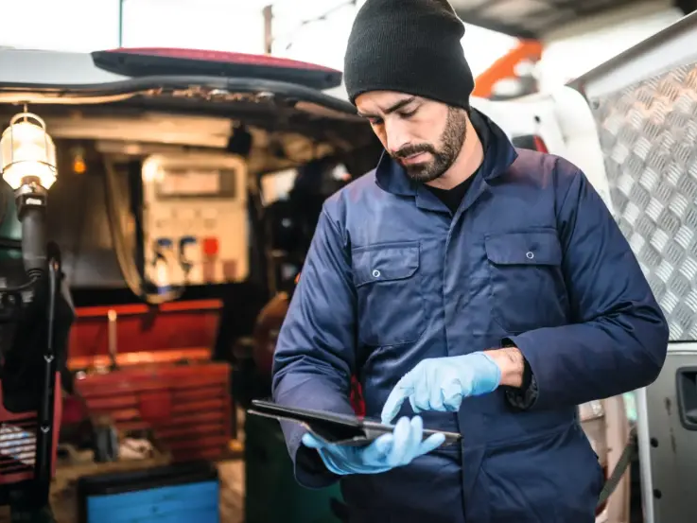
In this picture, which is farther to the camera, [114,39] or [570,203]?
[114,39]

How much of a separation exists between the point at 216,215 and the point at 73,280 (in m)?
0.93

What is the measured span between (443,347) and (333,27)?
135 centimetres

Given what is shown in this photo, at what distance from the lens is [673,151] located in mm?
1512

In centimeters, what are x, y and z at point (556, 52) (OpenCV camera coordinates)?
(58, -58, 180)

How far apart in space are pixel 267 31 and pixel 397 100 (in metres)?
1.12

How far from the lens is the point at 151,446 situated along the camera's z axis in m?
3.47

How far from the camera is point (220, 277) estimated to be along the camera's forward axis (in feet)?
13.6

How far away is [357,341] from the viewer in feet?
4.60

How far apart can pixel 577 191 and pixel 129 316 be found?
10.5ft

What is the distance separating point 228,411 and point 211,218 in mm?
1168

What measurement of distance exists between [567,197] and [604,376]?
1.17 feet

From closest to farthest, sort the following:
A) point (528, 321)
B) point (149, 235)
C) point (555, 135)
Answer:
1. point (528, 321)
2. point (555, 135)
3. point (149, 235)

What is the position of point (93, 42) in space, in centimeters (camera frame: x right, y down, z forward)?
(-76, -66, 193)

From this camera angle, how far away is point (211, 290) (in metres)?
4.20

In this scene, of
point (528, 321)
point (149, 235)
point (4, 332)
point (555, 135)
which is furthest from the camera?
point (149, 235)

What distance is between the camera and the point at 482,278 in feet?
4.23

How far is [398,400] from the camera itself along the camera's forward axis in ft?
3.89

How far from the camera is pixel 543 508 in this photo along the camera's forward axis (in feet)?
4.12

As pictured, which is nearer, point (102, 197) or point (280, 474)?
point (280, 474)

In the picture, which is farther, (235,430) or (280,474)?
(235,430)

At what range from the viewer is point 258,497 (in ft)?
9.21

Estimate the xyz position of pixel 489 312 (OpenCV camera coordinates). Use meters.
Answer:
(0.28, 0.10, 1.28)
